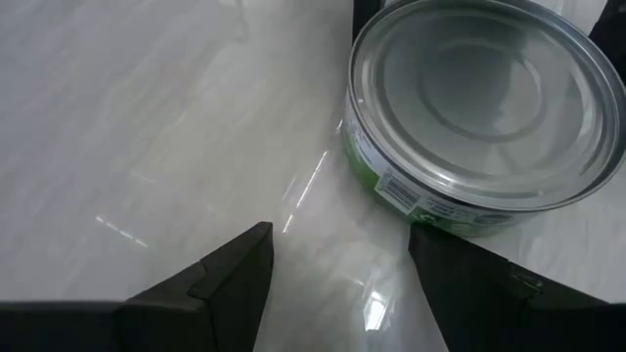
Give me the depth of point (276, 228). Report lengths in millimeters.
Somewhere near 109 millimeters.

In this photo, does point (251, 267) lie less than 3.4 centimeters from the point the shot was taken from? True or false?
false

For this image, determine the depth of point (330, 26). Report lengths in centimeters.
That's 14.6 centimeters.

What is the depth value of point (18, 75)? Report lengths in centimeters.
Approximately 13.4 centimeters.

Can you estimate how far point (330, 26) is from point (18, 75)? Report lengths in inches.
5.4 inches or so.

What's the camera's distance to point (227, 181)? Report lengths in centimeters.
11.9 centimeters from the camera.

